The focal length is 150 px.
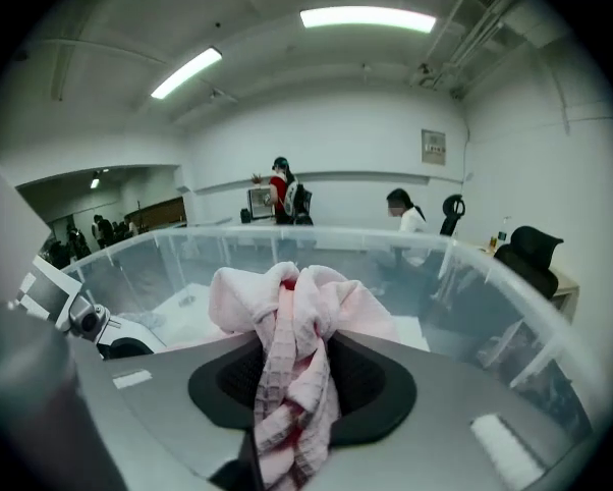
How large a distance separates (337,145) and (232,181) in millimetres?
2124

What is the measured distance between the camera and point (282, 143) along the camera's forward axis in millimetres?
2386

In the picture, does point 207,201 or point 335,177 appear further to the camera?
point 207,201

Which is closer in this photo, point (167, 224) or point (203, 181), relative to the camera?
point (203, 181)

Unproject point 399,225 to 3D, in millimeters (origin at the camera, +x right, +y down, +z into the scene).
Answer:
(1615, -356, 2441)

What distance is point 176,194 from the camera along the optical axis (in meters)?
3.31

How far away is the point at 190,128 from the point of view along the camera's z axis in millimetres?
2554

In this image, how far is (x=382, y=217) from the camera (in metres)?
2.48

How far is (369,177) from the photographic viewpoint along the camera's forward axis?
2319mm

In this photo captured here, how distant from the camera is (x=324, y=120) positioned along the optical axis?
2.10 meters

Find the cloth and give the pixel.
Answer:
(305, 305)

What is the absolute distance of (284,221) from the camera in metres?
1.96

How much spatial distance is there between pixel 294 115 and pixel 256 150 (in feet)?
3.01

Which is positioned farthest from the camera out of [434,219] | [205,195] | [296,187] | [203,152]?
[205,195]

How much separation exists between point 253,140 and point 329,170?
5.006ft

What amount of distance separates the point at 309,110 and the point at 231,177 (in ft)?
6.30

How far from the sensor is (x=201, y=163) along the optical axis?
284.0cm

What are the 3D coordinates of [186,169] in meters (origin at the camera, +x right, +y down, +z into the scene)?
(-2.814, -1.834, 2.904)
